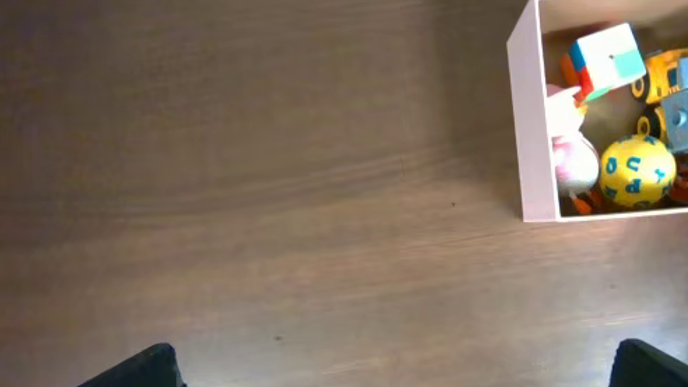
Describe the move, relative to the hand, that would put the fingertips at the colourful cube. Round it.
18cm right / 1cm up / 35cm forward.

